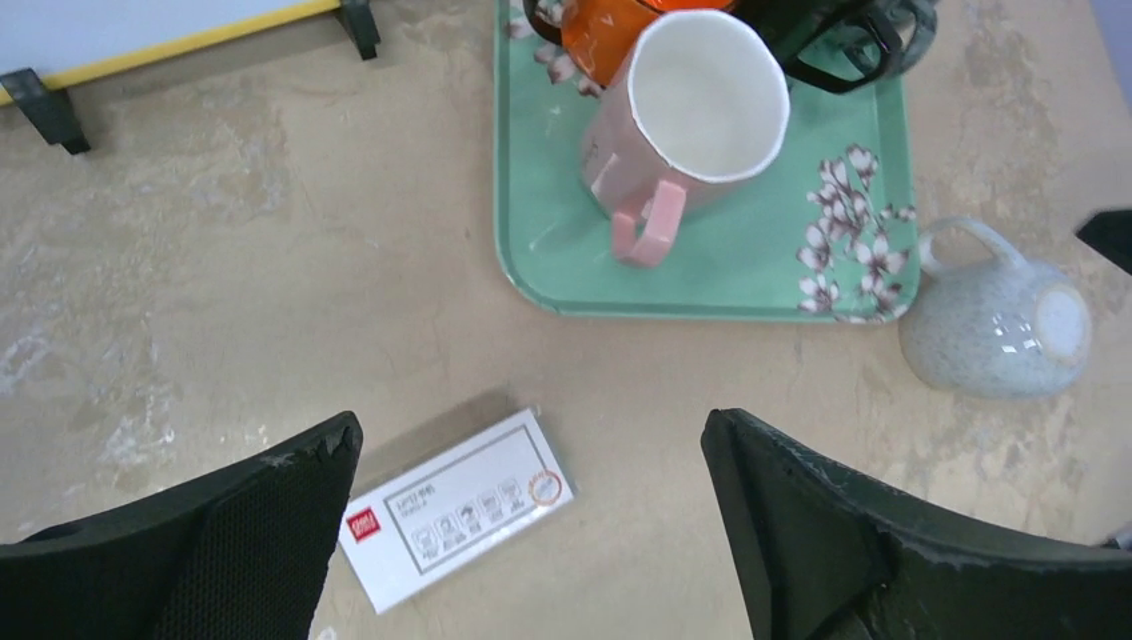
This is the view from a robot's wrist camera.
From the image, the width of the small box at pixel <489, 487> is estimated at 5.3 centimetres.
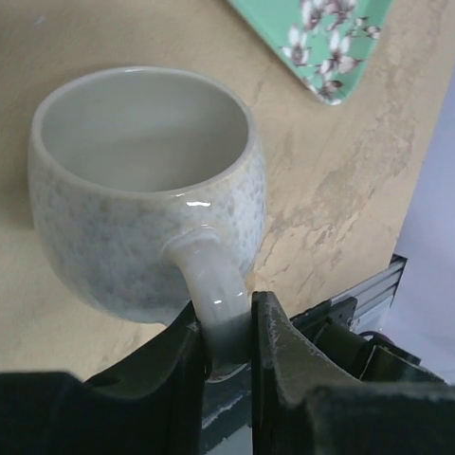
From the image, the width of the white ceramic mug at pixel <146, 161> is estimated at 8.2 centimetres.
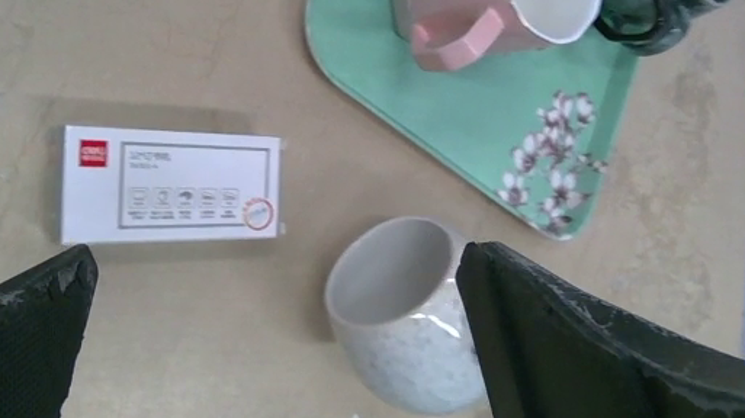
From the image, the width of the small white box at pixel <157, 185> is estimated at 5.3 centimetres.
